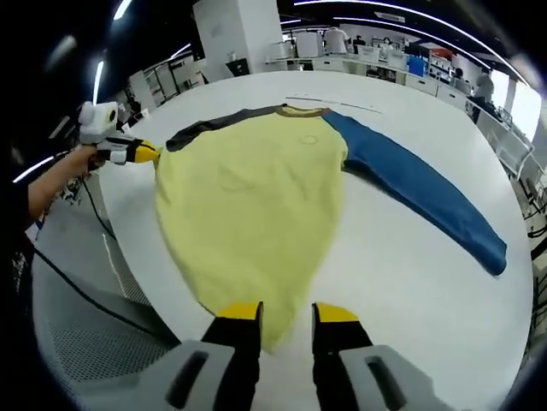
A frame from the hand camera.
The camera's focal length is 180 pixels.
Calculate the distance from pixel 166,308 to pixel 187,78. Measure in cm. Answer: 678.8 centimetres.
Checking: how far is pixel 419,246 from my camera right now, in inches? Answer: 6.1 inches.
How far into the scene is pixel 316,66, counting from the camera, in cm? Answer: 166.6 centimetres.
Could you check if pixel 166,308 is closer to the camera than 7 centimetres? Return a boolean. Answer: False
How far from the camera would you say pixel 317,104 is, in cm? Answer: 41.1 centimetres.
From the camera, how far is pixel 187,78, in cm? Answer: 394.9 centimetres.
